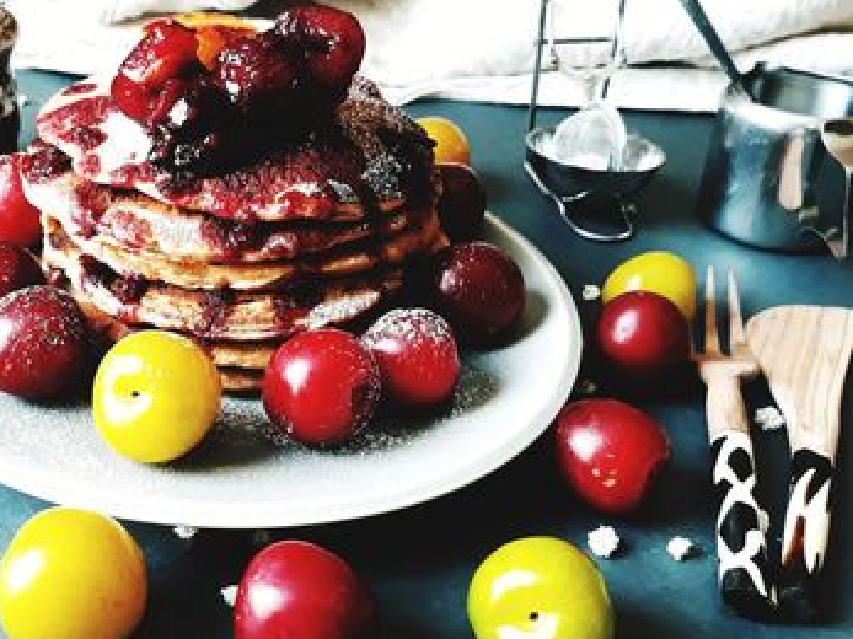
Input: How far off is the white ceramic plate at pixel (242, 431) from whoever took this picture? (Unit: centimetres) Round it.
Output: approx. 57cm
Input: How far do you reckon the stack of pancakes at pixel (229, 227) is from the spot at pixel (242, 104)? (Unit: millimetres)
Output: approx. 38mm
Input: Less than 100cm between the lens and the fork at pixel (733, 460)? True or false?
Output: true
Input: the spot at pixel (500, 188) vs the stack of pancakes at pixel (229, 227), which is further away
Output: the spot at pixel (500, 188)
